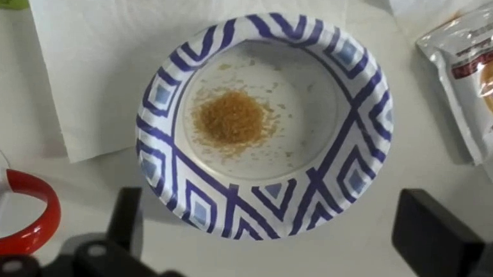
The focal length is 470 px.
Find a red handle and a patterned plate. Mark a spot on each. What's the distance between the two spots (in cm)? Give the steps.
Red handle: at (26, 240), depth: about 25.8 cm
Patterned plate: at (260, 193), depth: about 32.6 cm
Gap in the image plane: about 14.2 cm
Depth gap = 32.6 - 25.8 = 6.8 cm
Distance = sqrt(gap in the image plane^2 + depth gap^2) = sqrt(14.2^2 + 6.8^2) = 15.7 cm
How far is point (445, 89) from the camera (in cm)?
29.0
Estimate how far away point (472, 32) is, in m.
0.27
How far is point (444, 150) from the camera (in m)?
0.32
